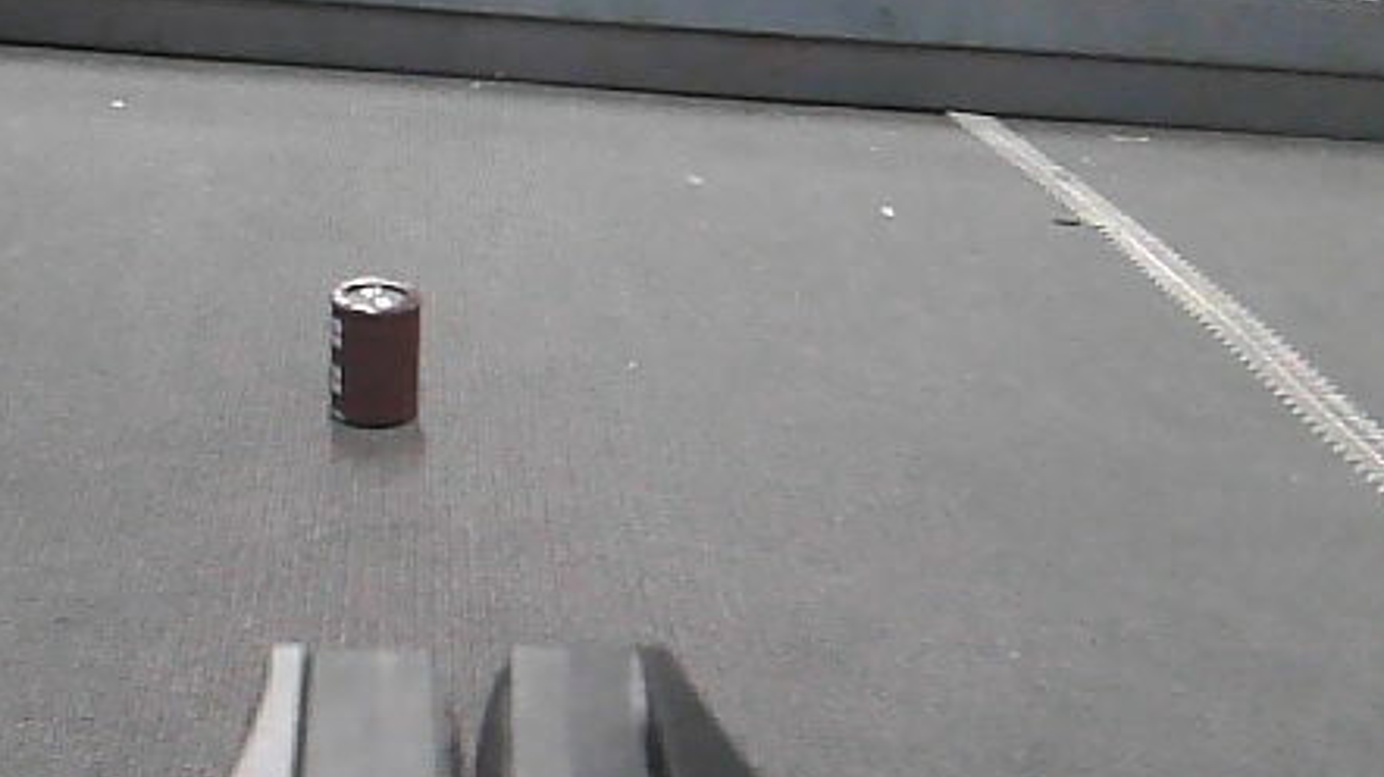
> Longest visible extent of the capacitor at pixel 374,355 in centimetres? Answer in JSON.
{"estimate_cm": 4.9}
> What gripper opening do I need for the capacitor at pixel 374,355 in centimetres? Answer in JSON.
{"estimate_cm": 2.8}
> Which lies at a shorter distance from the camera: the ridged strip at pixel 1222,318 or the capacitor at pixel 374,355? Answer in JSON.
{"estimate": "capacitor"}
